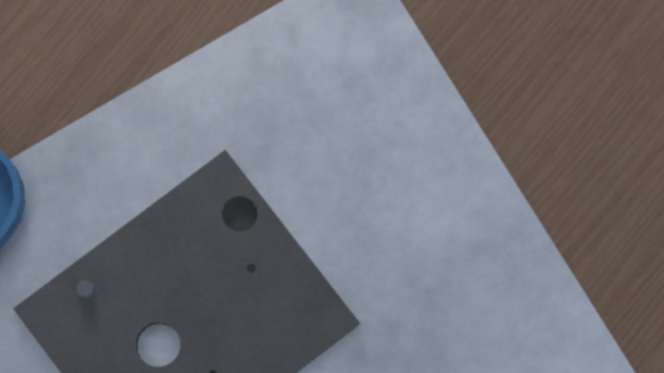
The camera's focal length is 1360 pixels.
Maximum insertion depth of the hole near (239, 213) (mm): 10
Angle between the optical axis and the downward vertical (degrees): 11
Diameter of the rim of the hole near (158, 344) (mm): 28
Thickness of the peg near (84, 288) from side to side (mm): 10
